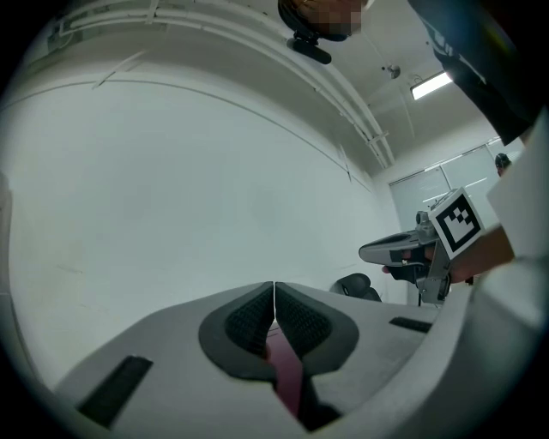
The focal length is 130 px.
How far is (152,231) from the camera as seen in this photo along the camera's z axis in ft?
1.141

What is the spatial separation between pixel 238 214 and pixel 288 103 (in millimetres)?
1627

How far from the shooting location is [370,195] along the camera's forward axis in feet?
6.035

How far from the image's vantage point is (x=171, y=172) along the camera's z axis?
0.426 meters

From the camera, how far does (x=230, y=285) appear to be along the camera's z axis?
44.8 cm

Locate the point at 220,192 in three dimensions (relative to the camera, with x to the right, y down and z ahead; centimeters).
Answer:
(-22.7, -11.3, 52.7)

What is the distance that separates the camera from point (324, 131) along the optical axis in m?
1.540

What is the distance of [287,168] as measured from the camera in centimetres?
81.9

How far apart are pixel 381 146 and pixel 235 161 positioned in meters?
2.432

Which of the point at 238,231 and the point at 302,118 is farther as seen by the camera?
the point at 302,118

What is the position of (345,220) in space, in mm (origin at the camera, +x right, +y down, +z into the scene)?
(650, 18, 1068)

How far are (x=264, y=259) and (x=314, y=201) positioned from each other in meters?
0.546

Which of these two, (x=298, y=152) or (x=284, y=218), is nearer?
(x=284, y=218)

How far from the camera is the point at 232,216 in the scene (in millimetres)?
533

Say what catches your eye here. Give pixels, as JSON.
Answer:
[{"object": "maroon cooker", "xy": [285, 360]}]

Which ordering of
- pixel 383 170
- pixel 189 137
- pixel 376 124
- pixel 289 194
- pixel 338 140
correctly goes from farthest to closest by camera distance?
1. pixel 383 170
2. pixel 338 140
3. pixel 376 124
4. pixel 289 194
5. pixel 189 137

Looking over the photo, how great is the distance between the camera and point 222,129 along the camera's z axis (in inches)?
24.34

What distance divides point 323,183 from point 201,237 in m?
0.988
